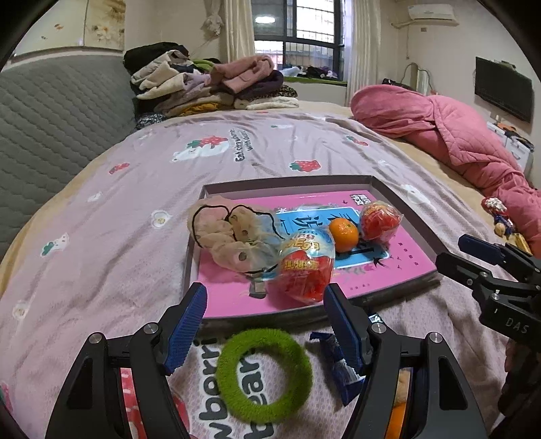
The distance between the lens and the spot at <205, 385> is 0.126 metres.
The spot at <183, 96> lies at roughly 0.940 metres from the camera.
The depth of the spot at <204, 94> is 0.984 metres.
The depth of the spot at <248, 125> is 0.645 metres.
